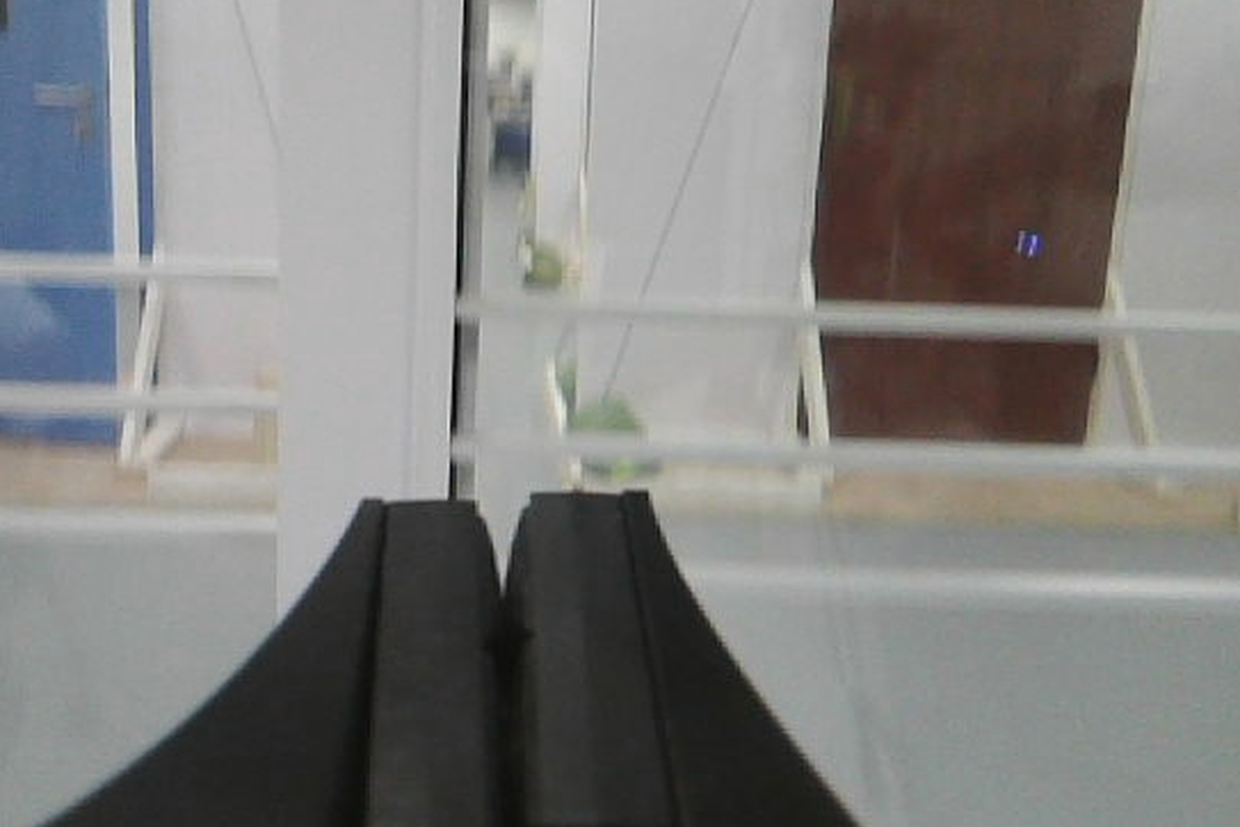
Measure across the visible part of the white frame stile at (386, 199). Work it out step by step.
Physical size: about 7.2 cm
Edges: (282, 199), (456, 200)
Size in the image = sqrt((456 - 282)^2 + (200 - 199)^2) = 174 px
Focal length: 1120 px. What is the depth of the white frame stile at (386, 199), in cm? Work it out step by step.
Distance from the camera = focal length * physical size / size in the image = 1120 * 7.2 / 174 = 46.3 cm
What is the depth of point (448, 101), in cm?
46.7
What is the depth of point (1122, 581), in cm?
55.5
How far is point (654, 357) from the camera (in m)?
0.531
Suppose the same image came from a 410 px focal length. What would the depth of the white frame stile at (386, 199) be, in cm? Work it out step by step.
Distance from the camera = focal length * physical size / size in the image = 410 * 7.2 / 174 = 17.0 cm
